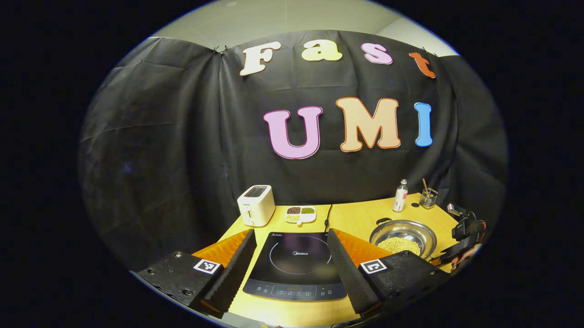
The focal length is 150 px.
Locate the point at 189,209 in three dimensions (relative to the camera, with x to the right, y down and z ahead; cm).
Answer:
(-55.4, 26.3, 60.9)

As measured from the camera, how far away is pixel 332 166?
0.784 metres

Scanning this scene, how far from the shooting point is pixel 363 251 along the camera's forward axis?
89mm

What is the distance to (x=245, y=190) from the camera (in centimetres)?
90.9

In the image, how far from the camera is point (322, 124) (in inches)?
28.78

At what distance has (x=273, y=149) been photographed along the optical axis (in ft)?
2.694

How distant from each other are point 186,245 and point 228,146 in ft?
2.369

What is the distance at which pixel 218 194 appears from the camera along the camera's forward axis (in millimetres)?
851

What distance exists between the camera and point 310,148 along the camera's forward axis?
78.1cm

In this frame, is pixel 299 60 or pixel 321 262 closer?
pixel 321 262

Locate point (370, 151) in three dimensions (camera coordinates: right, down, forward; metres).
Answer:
(0.432, -0.099, 0.720)

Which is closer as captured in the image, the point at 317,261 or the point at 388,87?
the point at 317,261

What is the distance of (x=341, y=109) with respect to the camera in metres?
0.689

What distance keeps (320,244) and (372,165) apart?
0.563 meters

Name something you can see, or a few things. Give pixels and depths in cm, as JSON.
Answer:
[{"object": "induction cooktop", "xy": [296, 267], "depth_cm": 34.5}]

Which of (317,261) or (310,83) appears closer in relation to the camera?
(317,261)

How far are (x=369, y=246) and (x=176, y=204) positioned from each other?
0.784 meters

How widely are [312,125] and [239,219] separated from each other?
701 millimetres
